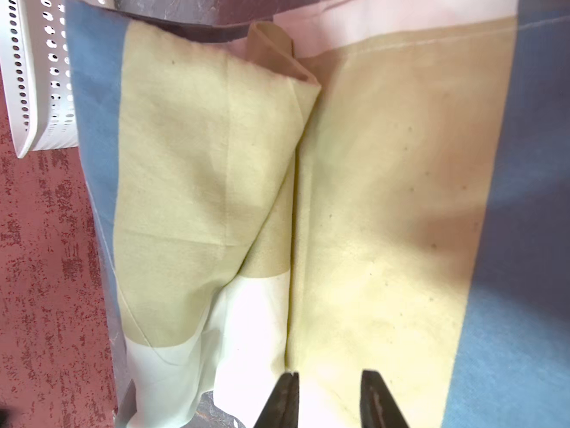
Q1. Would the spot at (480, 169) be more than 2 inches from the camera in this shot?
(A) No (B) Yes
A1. B

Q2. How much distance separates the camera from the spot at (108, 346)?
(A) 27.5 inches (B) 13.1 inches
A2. A

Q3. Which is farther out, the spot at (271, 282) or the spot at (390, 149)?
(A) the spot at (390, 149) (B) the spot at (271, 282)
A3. B

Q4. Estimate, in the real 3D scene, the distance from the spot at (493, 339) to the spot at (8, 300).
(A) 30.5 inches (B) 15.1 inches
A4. A

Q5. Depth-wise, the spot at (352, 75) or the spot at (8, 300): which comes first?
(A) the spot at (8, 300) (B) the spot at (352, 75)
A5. B

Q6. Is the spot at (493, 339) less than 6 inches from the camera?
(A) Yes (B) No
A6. A

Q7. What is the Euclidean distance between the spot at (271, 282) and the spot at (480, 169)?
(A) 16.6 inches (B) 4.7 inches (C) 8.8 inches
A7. B

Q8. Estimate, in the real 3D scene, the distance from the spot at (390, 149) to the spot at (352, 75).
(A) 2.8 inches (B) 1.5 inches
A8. B

